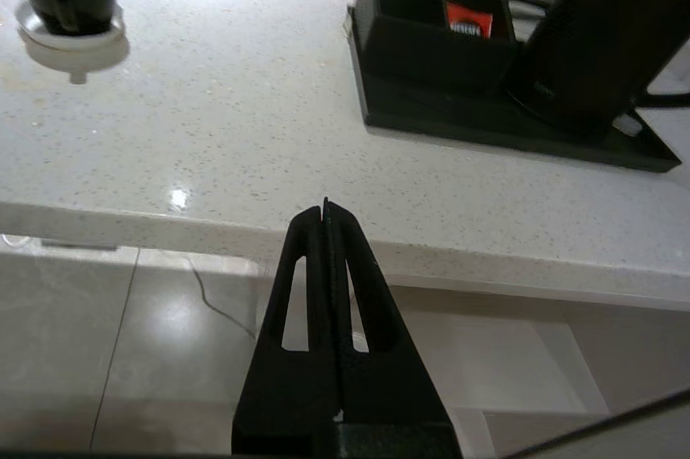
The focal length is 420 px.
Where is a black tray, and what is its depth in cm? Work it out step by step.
Pixel: (406, 105)
Opposite edges: (354, 70), (664, 172)
Apparent size = √((664 - 354)² + (172 - 70)²) = 326 px
Actual size ≈ 35.9 cm
Depth = focal length · actual size / apparent size = 420 · 35.9 / 326 = 46.3 cm
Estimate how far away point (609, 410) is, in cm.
73.3
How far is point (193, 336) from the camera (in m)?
1.200
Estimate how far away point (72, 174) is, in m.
0.308
